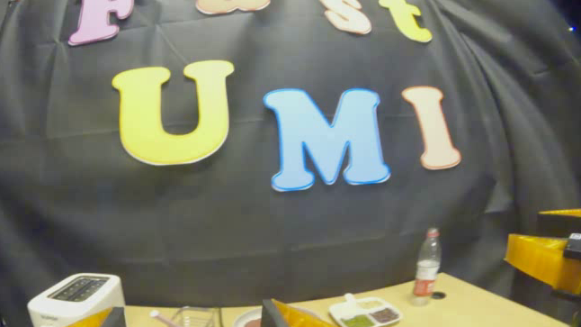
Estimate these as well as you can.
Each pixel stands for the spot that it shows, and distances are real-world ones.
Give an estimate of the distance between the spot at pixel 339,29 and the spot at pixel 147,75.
It's about 69.0 centimetres.
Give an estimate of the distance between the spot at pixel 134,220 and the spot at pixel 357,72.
It's about 86.8 centimetres.
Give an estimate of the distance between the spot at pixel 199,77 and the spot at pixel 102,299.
It's about 70.3 centimetres.
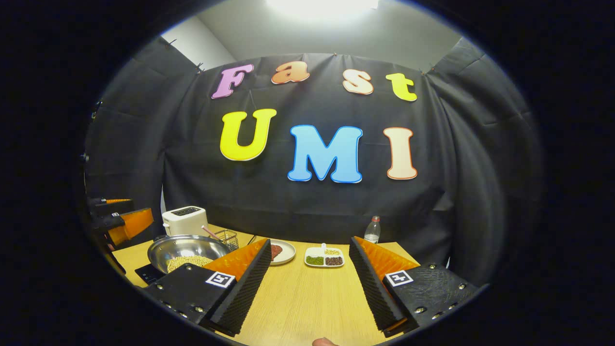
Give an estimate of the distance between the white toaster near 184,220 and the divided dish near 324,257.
It's about 59.3 centimetres.
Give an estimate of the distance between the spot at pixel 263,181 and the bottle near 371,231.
It's about 55.5 centimetres.
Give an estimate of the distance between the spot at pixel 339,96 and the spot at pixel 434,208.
It's about 84.9 centimetres.
